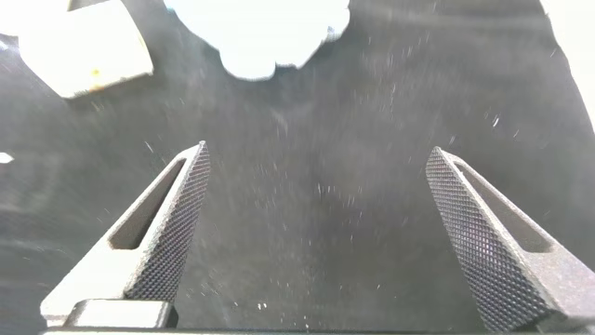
* **the spot at (215, 191) depth value:** 22.9 centimetres
* **measured depth of the spot at (364, 321):** 19.3 centimetres
* **depth at the spot at (65, 251):** 20.9 centimetres
* **the spot at (563, 33) to the spot at (215, 191) dist:** 38.1 centimetres
* **measured depth of the spot at (185, 99):** 26.5 centimetres
* **the spot at (577, 112) distance from lens:** 26.7 centimetres
